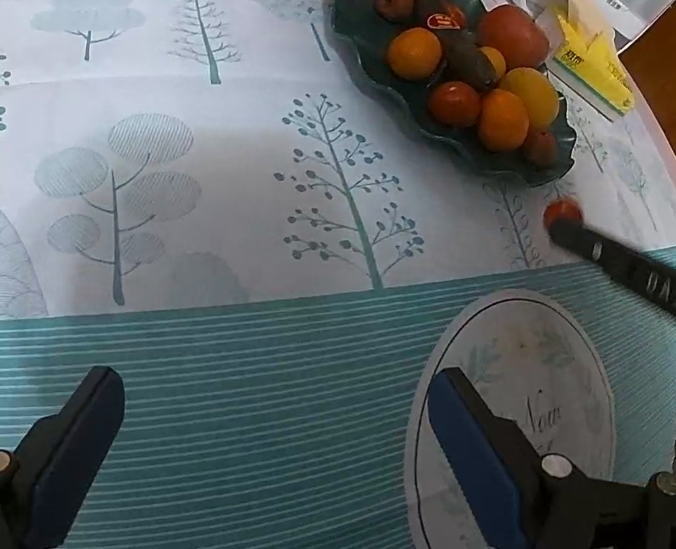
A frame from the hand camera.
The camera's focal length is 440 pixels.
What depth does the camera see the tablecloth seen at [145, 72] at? 21.7 centimetres
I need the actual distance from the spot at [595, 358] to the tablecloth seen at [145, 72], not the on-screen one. 36.7 centimetres
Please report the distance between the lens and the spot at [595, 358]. 29.6 centimetres
